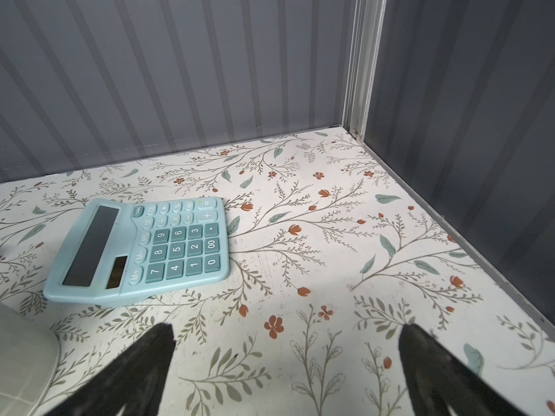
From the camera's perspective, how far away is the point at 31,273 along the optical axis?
260 mm

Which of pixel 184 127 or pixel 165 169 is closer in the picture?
pixel 165 169

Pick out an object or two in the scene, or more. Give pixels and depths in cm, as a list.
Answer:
- pale blue calculator (138, 248): 24.2 cm

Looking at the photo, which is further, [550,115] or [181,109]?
[181,109]

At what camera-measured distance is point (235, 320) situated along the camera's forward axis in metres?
0.208

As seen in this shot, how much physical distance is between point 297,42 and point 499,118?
1.022 feet

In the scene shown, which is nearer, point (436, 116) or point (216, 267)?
point (216, 267)

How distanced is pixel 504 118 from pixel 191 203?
352mm

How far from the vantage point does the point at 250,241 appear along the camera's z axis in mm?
270

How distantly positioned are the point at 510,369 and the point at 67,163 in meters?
0.640

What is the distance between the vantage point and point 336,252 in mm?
250

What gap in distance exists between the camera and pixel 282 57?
403 millimetres

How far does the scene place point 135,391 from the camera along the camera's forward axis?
72 mm

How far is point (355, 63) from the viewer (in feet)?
1.395

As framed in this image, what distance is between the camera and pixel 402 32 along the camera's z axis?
13.07 inches

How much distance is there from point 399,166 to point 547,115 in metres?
0.207

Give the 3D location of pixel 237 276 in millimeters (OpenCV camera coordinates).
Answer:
(-41, 64, 239)

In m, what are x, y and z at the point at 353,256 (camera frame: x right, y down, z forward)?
(0.080, 0.047, 0.245)
